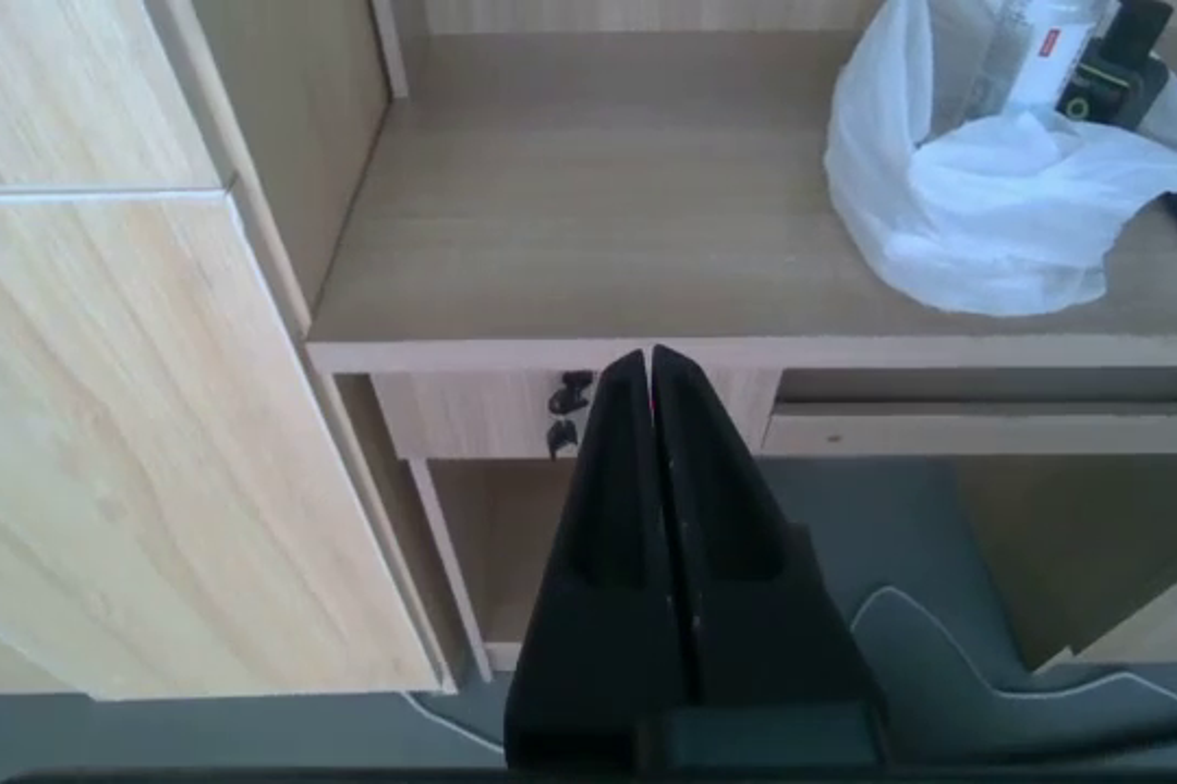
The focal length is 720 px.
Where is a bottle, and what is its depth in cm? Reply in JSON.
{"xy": [1010, 79], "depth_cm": 46.3}
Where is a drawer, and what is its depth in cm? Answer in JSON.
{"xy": [458, 414], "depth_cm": 52.0}
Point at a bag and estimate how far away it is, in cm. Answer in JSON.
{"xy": [986, 210], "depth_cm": 42.4}
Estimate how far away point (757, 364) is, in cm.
47.4
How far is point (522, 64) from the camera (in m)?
0.685
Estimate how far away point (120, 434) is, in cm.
50.9
